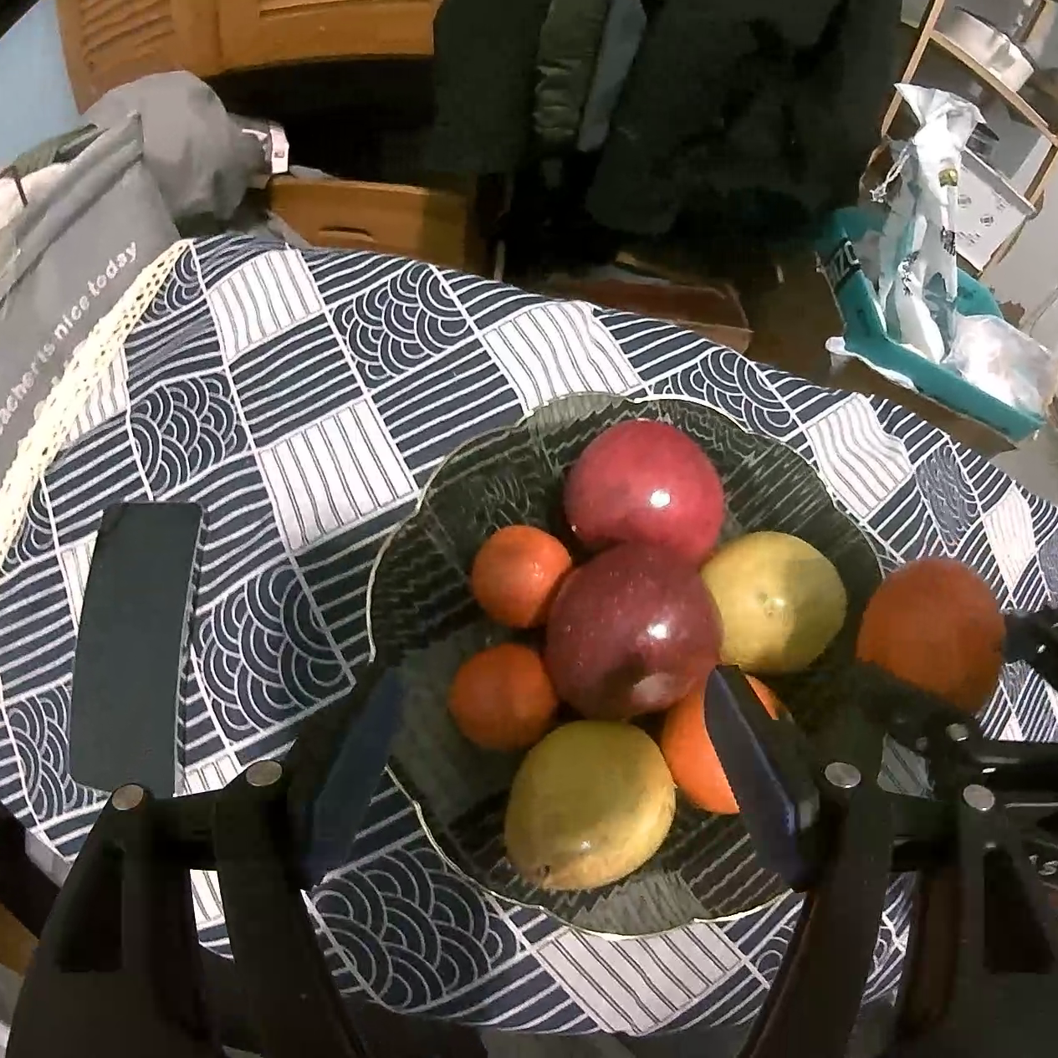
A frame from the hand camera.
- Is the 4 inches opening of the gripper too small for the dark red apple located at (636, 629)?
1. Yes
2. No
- 2.
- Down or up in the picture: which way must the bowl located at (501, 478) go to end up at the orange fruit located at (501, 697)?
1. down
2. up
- 1.
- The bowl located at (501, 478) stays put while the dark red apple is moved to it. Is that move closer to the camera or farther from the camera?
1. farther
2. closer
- 1.
